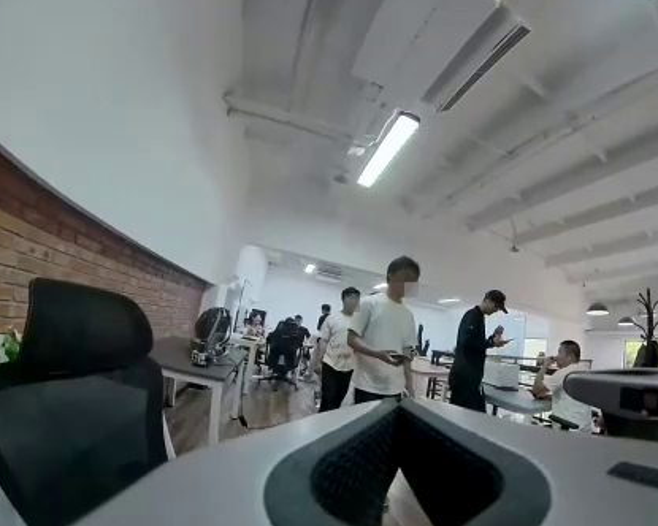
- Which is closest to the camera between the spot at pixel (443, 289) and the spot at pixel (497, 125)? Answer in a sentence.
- The closer one is the spot at pixel (497, 125).
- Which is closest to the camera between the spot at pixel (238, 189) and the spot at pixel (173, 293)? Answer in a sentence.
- The closer one is the spot at pixel (173, 293).
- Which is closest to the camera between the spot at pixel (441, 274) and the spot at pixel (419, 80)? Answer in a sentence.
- The closer one is the spot at pixel (419, 80).
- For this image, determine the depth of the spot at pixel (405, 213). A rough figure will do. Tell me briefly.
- Approximately 3.9m.
